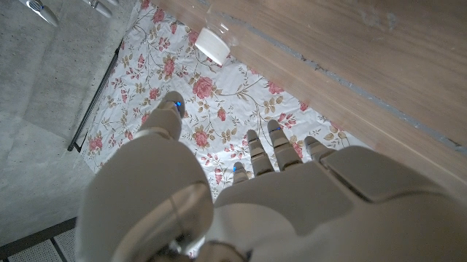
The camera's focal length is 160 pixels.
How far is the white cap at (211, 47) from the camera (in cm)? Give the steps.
Physical span ≈ 2.2 cm
Endpoints: (205, 54), (220, 38)
Apparent span = √((220 − 205)² + (54 − 38)²) = 22 px
Depth = focal length × physical span / apparent span = 160 × 2.2 / 22 = 16.0 cm
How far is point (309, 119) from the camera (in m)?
0.496
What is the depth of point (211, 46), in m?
0.171
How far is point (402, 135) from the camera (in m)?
0.257
